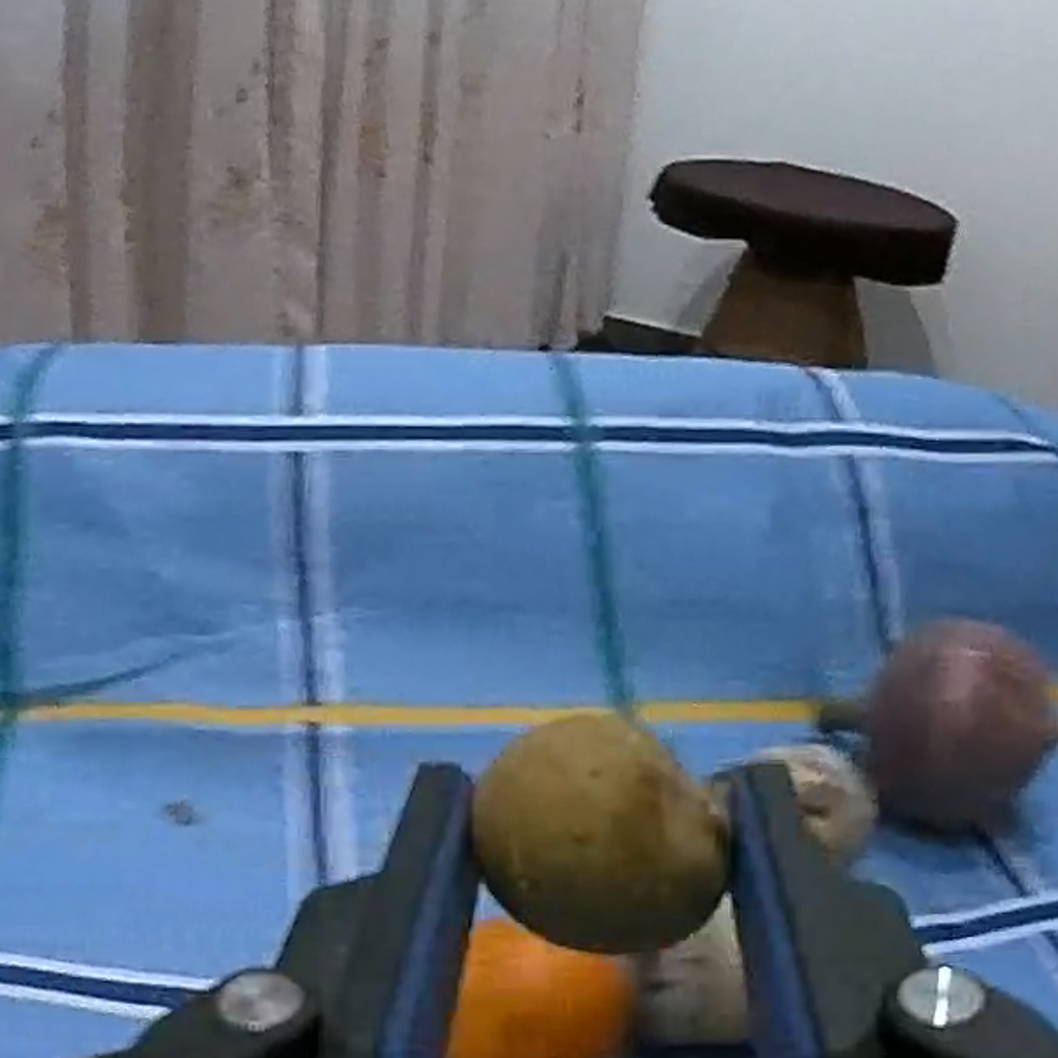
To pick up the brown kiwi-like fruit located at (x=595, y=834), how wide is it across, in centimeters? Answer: about 2.8 centimeters
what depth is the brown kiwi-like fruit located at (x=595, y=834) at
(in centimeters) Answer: about 10.5 centimeters
